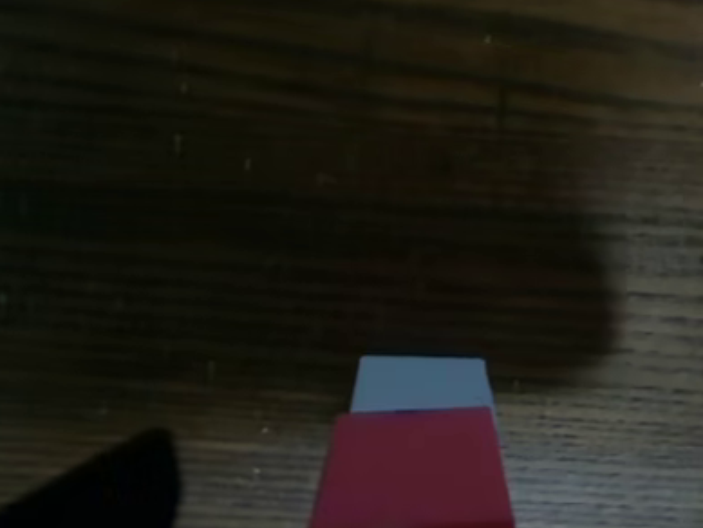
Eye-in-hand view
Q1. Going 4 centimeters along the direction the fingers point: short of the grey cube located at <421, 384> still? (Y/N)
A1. N

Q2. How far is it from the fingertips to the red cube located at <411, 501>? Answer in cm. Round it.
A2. roughly 2 centimeters

